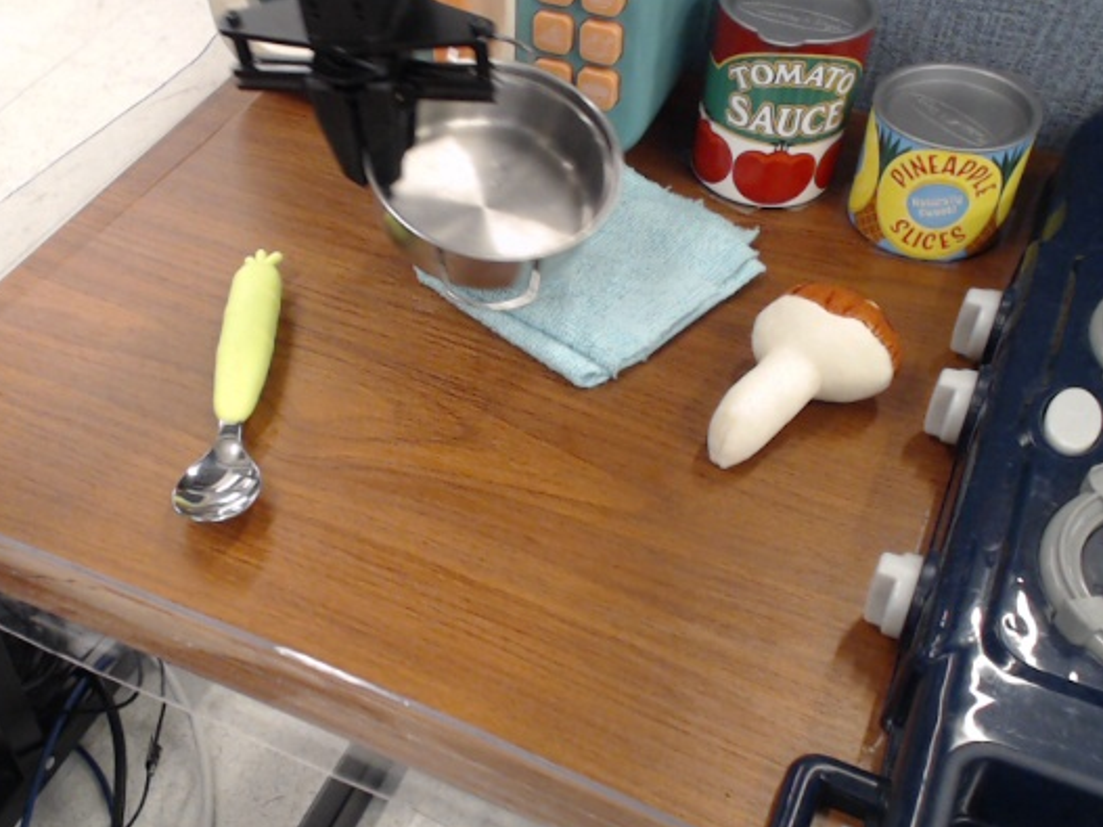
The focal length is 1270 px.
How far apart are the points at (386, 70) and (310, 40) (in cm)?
3.0
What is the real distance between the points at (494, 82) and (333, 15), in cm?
6.1
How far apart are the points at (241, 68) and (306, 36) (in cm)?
3.7
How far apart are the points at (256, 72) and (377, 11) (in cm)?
6.4
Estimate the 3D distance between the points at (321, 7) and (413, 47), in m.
0.03
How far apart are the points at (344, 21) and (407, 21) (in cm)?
2.4
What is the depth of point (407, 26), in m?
0.45
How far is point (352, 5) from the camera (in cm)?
43.4
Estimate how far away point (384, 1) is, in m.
0.44
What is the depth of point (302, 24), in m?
0.46
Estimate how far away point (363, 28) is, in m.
0.44
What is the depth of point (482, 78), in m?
0.46
